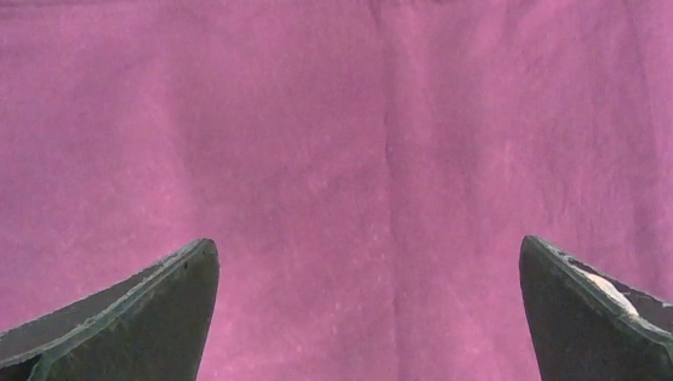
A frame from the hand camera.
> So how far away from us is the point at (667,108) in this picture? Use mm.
That's 233 mm.
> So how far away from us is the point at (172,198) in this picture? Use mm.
That's 266 mm.
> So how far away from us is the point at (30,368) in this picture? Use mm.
That's 71 mm.
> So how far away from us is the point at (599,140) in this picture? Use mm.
That's 247 mm.
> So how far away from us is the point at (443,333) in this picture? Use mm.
That's 278 mm.
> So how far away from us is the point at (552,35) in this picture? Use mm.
That's 252 mm.
